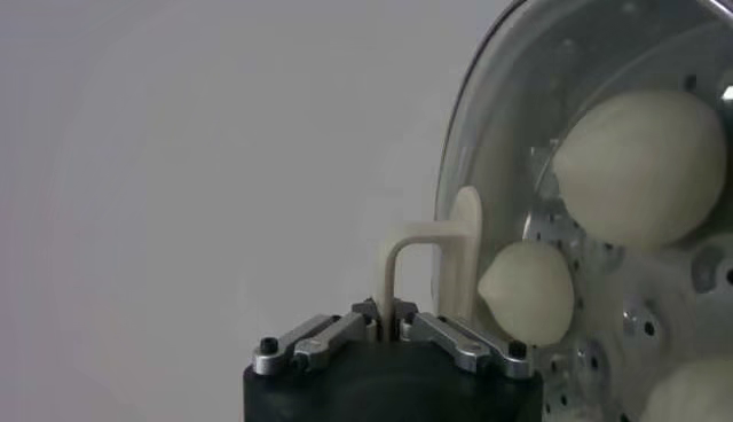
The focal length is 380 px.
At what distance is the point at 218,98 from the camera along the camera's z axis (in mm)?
462

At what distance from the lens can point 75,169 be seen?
46.4cm

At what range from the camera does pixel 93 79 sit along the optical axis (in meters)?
0.443

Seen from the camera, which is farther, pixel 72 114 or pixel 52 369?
pixel 52 369

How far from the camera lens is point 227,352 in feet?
1.800

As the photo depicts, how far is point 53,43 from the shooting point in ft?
1.405

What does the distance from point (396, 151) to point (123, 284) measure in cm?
41.0

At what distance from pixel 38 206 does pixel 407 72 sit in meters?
0.495

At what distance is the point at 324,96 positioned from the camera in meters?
0.476

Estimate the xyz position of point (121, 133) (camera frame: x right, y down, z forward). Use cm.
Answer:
(-30.3, -9.7, 46.0)

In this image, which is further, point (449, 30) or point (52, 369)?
point (52, 369)

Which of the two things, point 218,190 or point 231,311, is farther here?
point 231,311

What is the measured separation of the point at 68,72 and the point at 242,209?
252 mm

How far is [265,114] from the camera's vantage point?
0.472 meters

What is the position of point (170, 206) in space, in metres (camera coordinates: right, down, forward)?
(-0.258, -0.007, 0.487)

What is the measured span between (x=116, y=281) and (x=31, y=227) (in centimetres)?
11.9

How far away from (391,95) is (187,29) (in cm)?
25.6

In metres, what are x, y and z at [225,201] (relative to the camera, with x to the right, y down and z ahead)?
(-0.188, -0.015, 0.492)

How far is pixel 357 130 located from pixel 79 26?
34.0 centimetres

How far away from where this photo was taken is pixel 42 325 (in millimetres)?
499

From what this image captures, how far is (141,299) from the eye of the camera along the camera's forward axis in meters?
0.513
